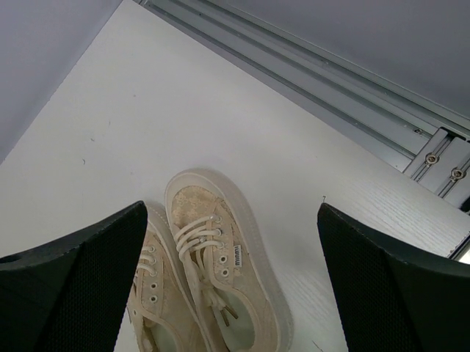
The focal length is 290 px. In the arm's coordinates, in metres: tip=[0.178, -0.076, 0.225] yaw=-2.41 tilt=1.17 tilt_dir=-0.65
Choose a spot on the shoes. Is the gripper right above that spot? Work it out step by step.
Shoes: at (213, 271)
Spot straight below the gripper: (305, 233)
Error right in the image ≈ -0.083 m
Error up in the image ≈ -0.041 m
Image right, in the arm's axes = (cos(yaw), sin(yaw)) = (cos(-2.41), sin(-2.41)) = (-0.744, -0.668)
Image up, in the arm's axes = (-sin(yaw), cos(yaw)) = (0.668, -0.744)
Move = error right × image right + error up × image up = -0.083 × (-0.744, -0.668) + (-0.041) × (0.668, -0.744) = (0.034, 0.086) m
New position = tip + move = (0.178, -0.076) + (0.034, 0.086) = (0.212, 0.010) m
Length of the move = √(0.034² + 0.086²) = 0.092 m
Lined up (within 0.02 m)? 0.092 ≥ 0.02, so no
